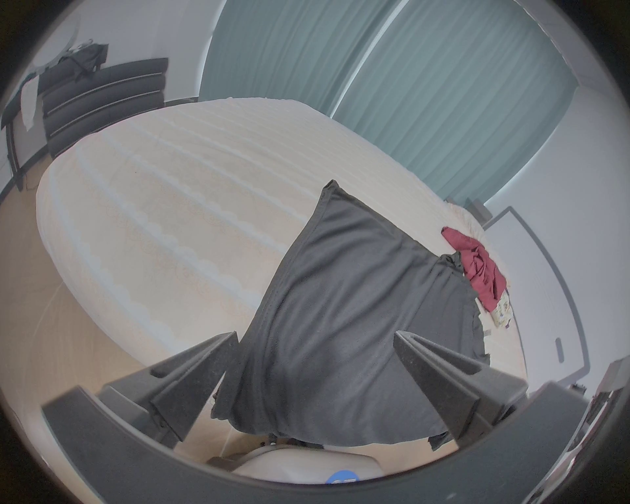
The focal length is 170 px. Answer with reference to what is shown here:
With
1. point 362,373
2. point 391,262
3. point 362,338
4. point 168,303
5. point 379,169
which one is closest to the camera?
point 168,303

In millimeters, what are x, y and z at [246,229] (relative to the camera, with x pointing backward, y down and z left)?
(-214, -29, 89)

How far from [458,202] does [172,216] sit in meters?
2.271

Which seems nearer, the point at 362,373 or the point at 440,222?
the point at 362,373

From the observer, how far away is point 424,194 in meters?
0.907

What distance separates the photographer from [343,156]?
579 millimetres

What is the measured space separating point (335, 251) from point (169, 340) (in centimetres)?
23.1

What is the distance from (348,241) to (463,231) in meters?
1.168

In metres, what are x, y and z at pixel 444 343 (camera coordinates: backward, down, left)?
(-0.253, 0.175, -0.249)

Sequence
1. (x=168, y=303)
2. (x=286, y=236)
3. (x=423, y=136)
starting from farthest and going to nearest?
1. (x=423, y=136)
2. (x=286, y=236)
3. (x=168, y=303)

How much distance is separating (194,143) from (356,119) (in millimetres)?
1516

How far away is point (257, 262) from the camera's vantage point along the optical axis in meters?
0.195

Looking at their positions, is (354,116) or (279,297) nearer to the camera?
(279,297)

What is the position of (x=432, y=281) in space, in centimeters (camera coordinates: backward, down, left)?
(-34.9, 6.9, -27.8)

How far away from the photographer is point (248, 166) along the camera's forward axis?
0.294 m

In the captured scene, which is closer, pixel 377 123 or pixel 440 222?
pixel 440 222

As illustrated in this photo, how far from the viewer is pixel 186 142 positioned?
26.0 cm

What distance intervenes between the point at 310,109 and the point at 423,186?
0.990 m

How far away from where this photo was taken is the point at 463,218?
108.9 centimetres

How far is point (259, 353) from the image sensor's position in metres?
0.141

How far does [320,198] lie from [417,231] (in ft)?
1.163

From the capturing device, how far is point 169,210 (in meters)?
0.174

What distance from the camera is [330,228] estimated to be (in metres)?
0.283
